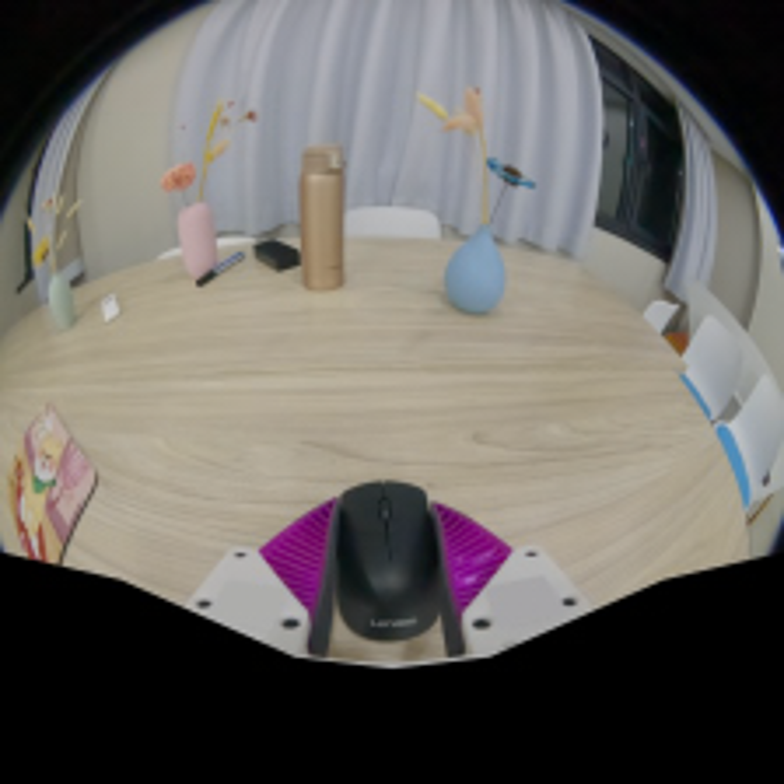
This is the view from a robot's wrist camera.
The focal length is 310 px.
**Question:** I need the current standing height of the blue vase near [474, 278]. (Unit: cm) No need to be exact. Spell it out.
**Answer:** Ten centimetres

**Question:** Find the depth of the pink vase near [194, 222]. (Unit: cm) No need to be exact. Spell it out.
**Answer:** Thirty-eight centimetres

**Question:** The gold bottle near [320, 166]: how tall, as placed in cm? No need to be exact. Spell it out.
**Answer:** Twenty-one centimetres

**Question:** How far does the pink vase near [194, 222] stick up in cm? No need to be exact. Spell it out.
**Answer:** Fourteen centimetres

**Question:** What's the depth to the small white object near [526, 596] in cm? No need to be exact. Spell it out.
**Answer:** Seven centimetres

